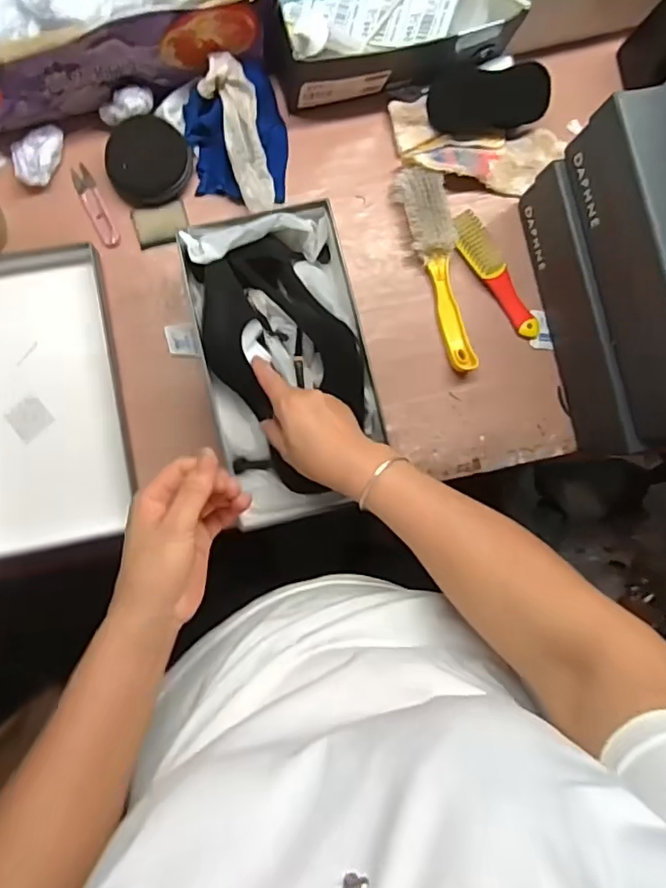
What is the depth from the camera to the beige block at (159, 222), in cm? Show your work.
Edges: (134, 230), (188, 218)
Real size across the view ≈ 6.1 cm
Size in pixels = √((188 - 134)² + (230 - 218)²) = 55 px
Focal length ≈ 590 px
Depth = focal length · real size / size in pixels = 590 · 6.1 / 55 = 65.4 cm
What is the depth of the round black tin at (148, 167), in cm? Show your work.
Edges: (148, 114), (148, 208)
Real size across the view ≈ 10.4 cm
Size in pixels = 208 - 114 = 94 px
Depth = focal length · real size / size in pixels = 590 · 10.4 / 94 = 65.3 cm
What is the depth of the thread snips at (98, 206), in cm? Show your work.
Edges: (75, 166), (114, 248)
Real size across the view ≈ 10.2 cm
Size in pixels = √((114 - 75)² + (248 - 166)²) = 91 px
Depth = focal length · real size / size in pixels = 590 · 10.2 / 91 = 66.1 cm
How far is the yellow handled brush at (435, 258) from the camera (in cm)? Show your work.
Edges: (410, 165), (467, 374)
Real size across the view ≈ 23.9 cm
Size in pixels = √((467 - 410)² + (374 - 165)²) = 217 px
Depth = focal length · real size / size in pixels = 590 · 23.9 / 217 = 65.0 cm
